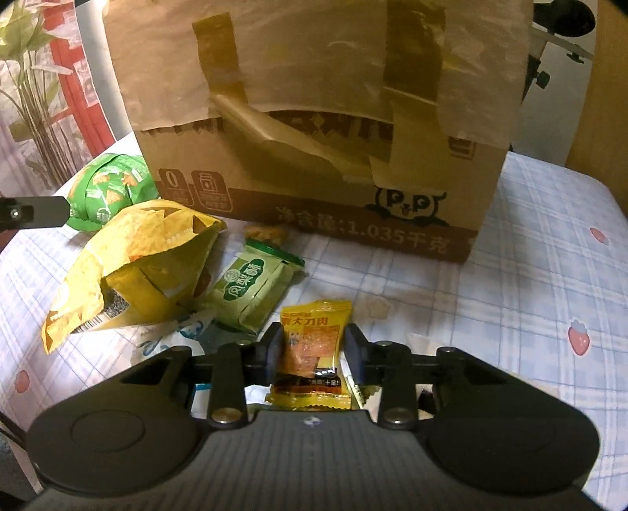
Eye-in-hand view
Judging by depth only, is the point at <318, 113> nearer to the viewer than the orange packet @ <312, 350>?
No.
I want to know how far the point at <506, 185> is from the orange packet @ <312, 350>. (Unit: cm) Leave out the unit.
28.9
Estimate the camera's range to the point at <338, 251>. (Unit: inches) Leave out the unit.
8.8
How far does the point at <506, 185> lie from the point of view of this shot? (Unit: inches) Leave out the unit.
10.7
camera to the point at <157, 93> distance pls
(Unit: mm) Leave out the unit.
172
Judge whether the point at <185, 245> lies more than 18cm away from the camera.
No.
